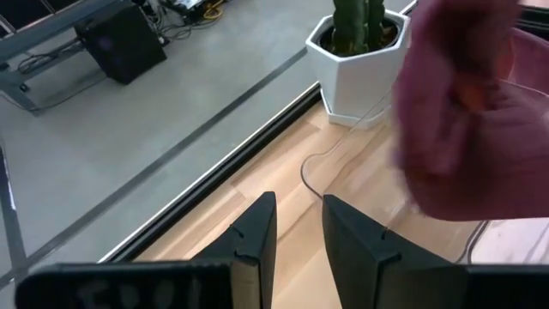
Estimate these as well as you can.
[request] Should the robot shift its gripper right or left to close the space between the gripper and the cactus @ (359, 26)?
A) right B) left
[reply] A) right
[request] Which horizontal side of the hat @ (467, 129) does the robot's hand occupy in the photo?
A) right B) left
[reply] B) left
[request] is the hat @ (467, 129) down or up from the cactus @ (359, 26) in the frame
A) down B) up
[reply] A) down
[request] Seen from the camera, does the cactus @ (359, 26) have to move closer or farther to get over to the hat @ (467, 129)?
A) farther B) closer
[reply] B) closer
